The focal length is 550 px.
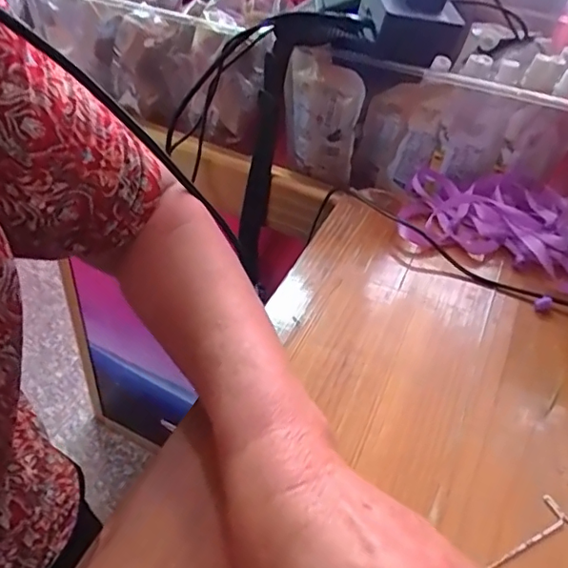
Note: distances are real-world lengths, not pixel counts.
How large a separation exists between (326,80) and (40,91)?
324 millimetres

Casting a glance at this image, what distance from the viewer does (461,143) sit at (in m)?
0.523

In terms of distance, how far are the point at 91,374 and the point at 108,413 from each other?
100 millimetres

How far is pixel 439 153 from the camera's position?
1.744ft

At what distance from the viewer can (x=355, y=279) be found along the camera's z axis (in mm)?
409

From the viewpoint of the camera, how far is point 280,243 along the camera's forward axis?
0.619 metres

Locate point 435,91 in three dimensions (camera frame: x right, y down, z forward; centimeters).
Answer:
(13.6, -17.3, 49.8)

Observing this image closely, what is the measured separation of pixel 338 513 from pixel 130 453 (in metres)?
0.997

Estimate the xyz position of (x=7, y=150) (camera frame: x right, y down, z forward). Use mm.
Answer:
(-125, -61, 250)

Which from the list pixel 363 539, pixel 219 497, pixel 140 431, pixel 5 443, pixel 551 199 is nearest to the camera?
pixel 363 539

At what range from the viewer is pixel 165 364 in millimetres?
897

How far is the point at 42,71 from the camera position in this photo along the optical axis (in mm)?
260

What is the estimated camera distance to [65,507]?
1.378 ft

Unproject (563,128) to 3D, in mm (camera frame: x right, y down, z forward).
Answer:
(251, -140, 495)

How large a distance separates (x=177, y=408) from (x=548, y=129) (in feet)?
2.300

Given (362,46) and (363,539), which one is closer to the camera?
(363,539)

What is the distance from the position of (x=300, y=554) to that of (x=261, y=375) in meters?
0.080

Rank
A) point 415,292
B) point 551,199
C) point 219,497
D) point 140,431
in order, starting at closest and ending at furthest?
point 219,497
point 415,292
point 551,199
point 140,431

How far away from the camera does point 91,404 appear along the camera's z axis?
1.123 metres

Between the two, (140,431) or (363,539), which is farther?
(140,431)

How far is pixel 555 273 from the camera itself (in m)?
0.427

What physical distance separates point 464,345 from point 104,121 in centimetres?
26.3
